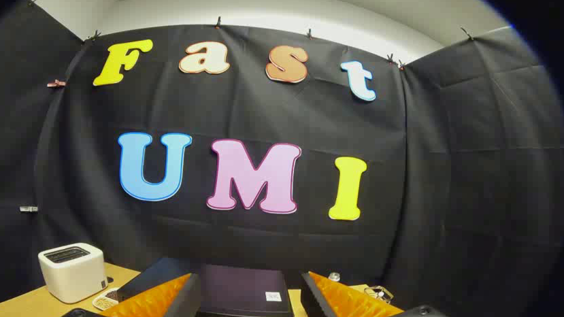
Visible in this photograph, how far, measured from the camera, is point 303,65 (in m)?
1.035

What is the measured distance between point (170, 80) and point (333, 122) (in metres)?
0.771

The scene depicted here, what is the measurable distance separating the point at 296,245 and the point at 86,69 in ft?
4.887

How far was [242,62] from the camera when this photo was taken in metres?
0.948

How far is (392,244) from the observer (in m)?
0.991

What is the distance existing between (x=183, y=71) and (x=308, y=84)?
1.922 feet

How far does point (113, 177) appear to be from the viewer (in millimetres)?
734

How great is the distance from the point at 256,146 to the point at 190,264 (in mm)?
579

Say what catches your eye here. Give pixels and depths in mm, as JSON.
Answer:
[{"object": "white pop-up toaster", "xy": [72, 271], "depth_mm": 298}]

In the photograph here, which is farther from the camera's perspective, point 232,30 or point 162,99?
point 232,30

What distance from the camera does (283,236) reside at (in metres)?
0.850

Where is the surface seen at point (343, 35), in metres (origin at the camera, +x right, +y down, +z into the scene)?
(0.424, -0.915, 1.181)

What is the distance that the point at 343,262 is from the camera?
35.18 inches

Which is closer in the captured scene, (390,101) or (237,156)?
(237,156)

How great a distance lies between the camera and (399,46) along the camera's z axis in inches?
50.81

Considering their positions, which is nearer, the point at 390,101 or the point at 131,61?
the point at 131,61

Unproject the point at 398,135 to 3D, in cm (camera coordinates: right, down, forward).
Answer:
(63.5, -15.8, 109.5)

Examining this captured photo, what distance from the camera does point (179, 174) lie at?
80.6 cm
